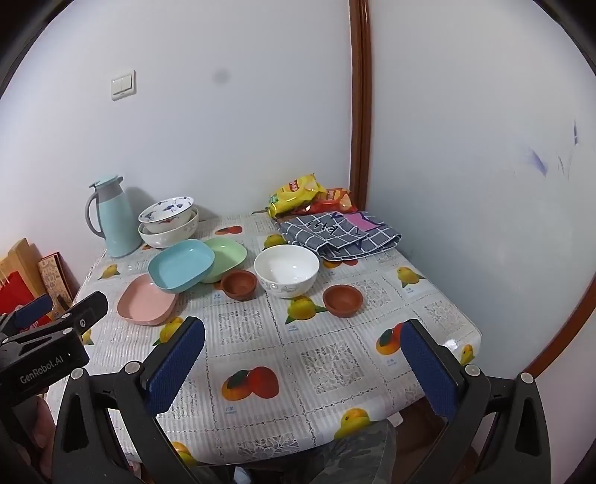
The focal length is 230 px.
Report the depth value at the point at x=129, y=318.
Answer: I'd estimate 12.8 inches.
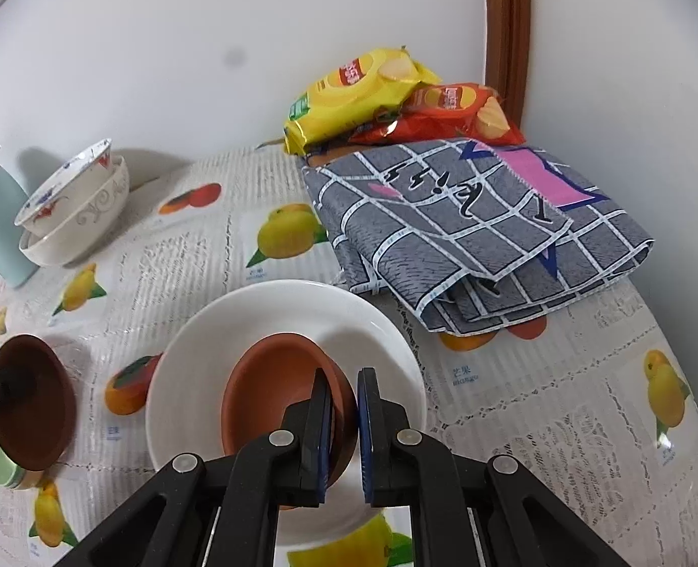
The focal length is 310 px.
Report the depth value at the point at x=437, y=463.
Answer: I'd estimate 2.5 inches.
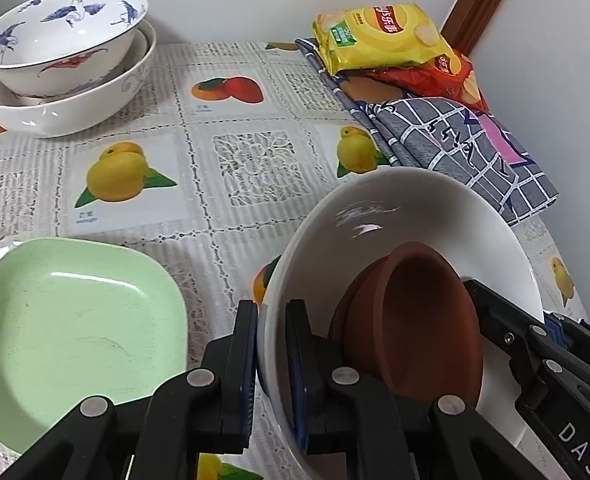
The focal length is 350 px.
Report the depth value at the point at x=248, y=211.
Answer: I'd estimate 11.3 inches.
